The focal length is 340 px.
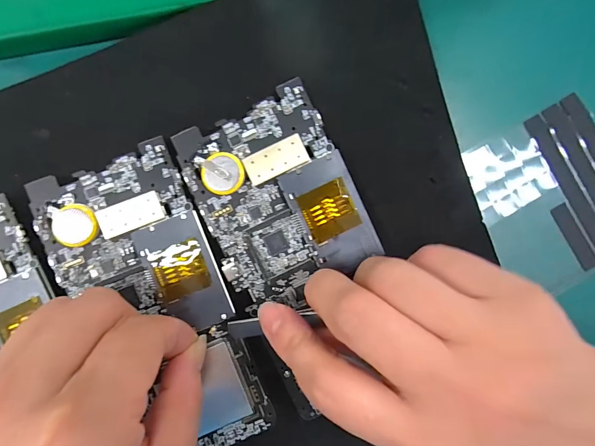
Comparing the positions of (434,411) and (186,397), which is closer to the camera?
(434,411)

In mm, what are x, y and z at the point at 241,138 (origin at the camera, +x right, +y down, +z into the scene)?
(-28, -41, 162)

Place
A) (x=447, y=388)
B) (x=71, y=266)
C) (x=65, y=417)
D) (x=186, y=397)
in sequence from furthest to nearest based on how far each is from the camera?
(x=71, y=266) → (x=186, y=397) → (x=447, y=388) → (x=65, y=417)

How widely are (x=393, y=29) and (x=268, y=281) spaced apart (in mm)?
136

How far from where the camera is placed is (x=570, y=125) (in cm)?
20.3

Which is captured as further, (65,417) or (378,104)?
(378,104)

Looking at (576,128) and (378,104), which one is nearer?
(378,104)

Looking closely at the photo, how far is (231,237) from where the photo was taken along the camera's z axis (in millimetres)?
165

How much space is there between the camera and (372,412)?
0.384 feet

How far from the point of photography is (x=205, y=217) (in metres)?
0.162

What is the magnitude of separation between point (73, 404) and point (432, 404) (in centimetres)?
10.8

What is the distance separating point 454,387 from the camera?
11.2 cm

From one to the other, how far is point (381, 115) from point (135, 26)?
5.14 inches

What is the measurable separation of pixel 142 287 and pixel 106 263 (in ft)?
0.068

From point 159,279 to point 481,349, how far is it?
135 millimetres

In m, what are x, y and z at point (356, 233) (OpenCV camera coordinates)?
(0.028, 0.005, 0.169)

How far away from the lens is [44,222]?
5.95 inches

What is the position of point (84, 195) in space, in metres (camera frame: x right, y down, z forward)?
(-0.104, -0.014, 0.155)

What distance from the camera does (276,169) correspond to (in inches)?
6.41

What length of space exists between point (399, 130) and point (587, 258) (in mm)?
131

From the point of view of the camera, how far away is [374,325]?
114mm

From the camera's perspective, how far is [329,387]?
12.0cm

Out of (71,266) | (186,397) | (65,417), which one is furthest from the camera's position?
(71,266)
